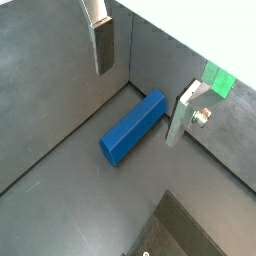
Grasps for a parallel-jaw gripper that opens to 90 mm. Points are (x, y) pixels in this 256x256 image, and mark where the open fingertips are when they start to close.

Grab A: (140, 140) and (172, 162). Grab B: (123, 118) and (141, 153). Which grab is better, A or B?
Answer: B

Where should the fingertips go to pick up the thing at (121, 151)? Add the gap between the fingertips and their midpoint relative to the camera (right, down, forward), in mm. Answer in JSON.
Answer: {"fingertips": [[118, 118], [151, 148]], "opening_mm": 88, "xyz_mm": [19, 5, 328]}

